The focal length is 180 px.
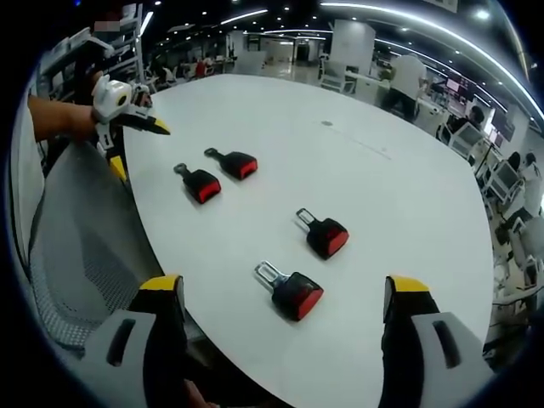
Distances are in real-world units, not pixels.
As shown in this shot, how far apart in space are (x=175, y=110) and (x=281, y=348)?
0.97 m

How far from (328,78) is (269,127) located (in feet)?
9.53

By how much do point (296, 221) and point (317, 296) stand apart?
0.14 metres

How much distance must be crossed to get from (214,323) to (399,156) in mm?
707

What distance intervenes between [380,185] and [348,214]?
155 millimetres

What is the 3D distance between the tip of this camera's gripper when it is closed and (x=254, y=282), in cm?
11.3

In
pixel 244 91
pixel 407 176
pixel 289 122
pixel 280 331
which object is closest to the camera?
pixel 280 331

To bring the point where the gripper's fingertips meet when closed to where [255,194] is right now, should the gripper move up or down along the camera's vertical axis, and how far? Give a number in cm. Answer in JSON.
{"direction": "up", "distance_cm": 8.1}

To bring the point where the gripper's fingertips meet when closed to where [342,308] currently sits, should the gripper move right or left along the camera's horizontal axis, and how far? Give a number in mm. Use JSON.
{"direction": "right", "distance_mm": 82}

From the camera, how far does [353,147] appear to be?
519mm

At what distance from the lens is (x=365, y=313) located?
0.19m

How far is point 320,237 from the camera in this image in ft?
0.83

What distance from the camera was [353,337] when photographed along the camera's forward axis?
0.17m

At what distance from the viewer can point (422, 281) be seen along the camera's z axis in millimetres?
218

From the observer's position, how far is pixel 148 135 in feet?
1.73

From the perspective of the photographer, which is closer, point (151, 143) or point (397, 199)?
point (397, 199)

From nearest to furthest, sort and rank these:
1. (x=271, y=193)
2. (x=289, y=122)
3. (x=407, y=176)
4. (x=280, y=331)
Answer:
(x=280, y=331), (x=271, y=193), (x=407, y=176), (x=289, y=122)

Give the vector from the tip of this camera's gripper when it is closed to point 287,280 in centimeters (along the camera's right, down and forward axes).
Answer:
(0.9, 3.2, 8.2)

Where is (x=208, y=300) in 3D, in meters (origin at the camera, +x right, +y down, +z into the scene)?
(-0.089, 0.125, 0.199)

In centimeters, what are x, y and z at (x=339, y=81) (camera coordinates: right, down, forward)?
(106.7, -210.9, 243.6)

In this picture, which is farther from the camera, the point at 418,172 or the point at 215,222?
the point at 418,172

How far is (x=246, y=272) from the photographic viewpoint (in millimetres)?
233

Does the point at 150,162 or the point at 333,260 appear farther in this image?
the point at 150,162

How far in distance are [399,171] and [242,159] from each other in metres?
0.46

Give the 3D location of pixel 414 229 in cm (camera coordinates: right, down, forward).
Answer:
(29.1, 5.3, 30.0)

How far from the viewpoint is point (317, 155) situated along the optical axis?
458mm

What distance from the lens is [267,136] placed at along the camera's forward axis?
506mm
